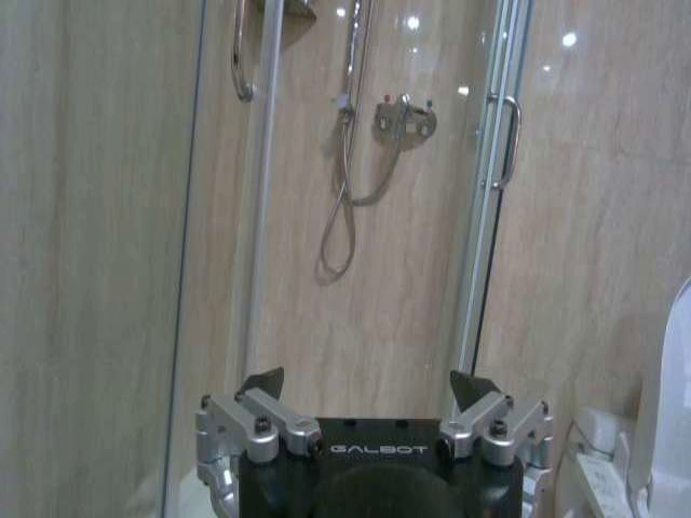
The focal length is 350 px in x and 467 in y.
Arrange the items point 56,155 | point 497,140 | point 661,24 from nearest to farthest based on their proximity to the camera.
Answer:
1. point 56,155
2. point 497,140
3. point 661,24

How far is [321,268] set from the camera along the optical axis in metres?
1.24

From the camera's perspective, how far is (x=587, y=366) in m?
1.12

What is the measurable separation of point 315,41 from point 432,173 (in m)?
0.52

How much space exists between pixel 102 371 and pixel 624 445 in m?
1.27

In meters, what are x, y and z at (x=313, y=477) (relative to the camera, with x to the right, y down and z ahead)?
(-0.015, 0.063, 0.136)

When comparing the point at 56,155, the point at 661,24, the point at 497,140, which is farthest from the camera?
the point at 661,24

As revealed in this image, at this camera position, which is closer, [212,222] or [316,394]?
[212,222]

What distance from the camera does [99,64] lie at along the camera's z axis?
674 millimetres

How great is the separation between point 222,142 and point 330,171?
1.167 ft

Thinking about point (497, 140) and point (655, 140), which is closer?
point (497, 140)

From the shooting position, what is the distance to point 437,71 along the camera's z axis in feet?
3.80

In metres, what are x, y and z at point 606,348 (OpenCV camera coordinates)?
(0.796, 0.208, 1.111)

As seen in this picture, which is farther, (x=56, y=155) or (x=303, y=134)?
(x=303, y=134)

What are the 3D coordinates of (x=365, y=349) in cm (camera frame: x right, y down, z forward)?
(4.2, 23.1, 122.6)

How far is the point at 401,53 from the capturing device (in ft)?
3.85

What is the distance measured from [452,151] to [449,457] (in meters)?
1.11

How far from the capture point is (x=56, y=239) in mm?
635

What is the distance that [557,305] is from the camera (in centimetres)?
112.9

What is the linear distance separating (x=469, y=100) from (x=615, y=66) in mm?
431

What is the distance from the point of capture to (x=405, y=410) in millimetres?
1210

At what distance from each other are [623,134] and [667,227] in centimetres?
24.9

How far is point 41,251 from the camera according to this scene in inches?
23.92
